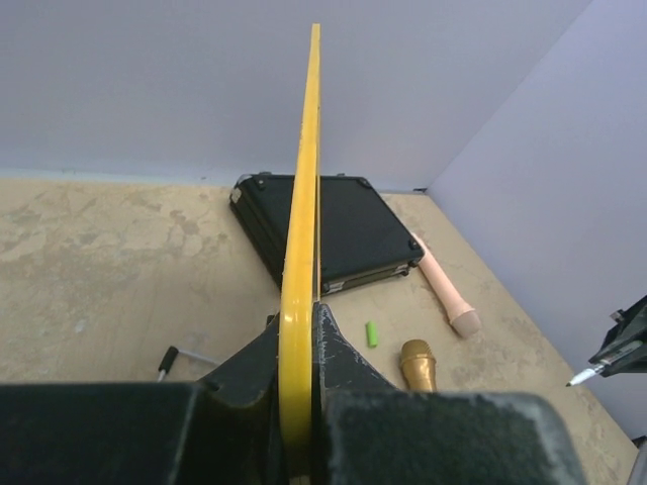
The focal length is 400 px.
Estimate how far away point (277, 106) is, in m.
0.59
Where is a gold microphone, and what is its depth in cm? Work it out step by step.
Position in the image: (417, 358)
Edges: (400, 366), (435, 365)
Apparent span = sqrt((435 - 400)^2 + (366 - 365)^2) = 35 px
Physical span ≈ 4.7 cm
Distance = focal length * physical span / apparent span = 400 * 4.7 / 35 = 53.7 cm
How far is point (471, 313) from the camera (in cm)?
68.2
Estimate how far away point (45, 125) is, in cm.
44.2
